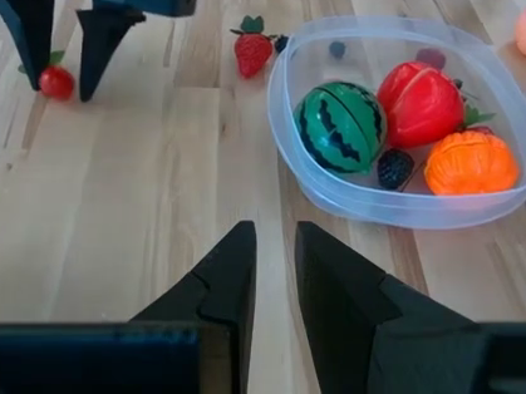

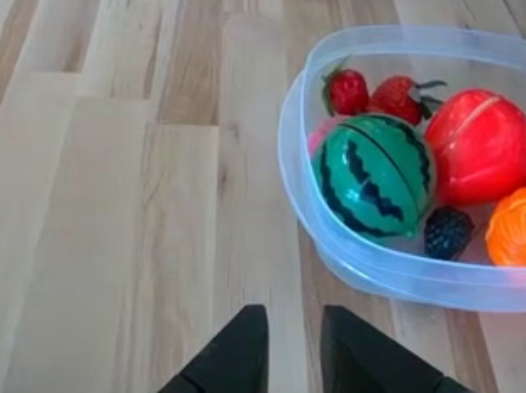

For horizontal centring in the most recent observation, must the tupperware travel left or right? left
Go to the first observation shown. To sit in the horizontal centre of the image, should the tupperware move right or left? left
